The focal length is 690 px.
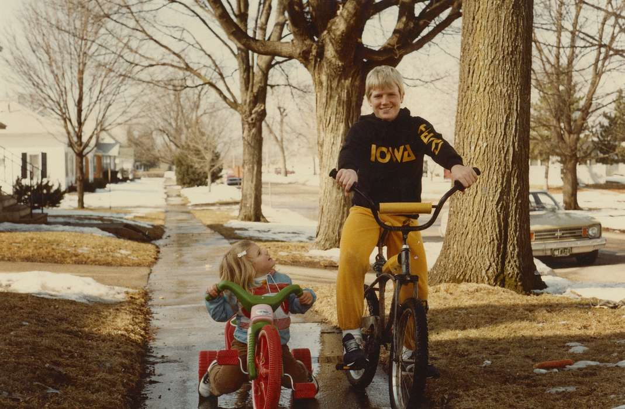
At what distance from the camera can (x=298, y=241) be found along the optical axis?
16422 millimetres

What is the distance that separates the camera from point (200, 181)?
5969 cm

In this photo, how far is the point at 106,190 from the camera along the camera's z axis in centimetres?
5331

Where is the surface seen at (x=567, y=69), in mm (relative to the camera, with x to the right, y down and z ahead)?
(10612, -5610, 28750)

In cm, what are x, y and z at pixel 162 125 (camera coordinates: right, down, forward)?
(-1394, -738, 6431)

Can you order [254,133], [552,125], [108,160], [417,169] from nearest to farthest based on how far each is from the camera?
[417,169], [254,133], [552,125], [108,160]

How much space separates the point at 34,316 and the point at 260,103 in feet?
57.7

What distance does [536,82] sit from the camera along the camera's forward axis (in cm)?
2806

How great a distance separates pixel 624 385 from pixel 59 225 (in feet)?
48.1

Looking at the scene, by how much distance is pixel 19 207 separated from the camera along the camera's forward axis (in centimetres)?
1845

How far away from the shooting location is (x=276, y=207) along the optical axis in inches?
1341

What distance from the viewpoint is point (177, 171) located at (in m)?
61.9

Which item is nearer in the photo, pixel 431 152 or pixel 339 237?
pixel 431 152

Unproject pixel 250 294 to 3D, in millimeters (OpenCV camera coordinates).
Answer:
(-357, 520, 3979)

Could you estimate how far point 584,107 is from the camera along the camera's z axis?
29.9m

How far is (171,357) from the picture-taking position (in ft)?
18.3

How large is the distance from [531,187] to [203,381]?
5147cm

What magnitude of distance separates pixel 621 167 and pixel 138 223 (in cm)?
5806

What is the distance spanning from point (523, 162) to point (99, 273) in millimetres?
6118

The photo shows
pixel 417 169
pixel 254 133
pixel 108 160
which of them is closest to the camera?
pixel 417 169

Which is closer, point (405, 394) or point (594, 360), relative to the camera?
point (405, 394)

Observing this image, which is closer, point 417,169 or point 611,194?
point 417,169

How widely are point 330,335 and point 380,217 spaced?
7.23 ft
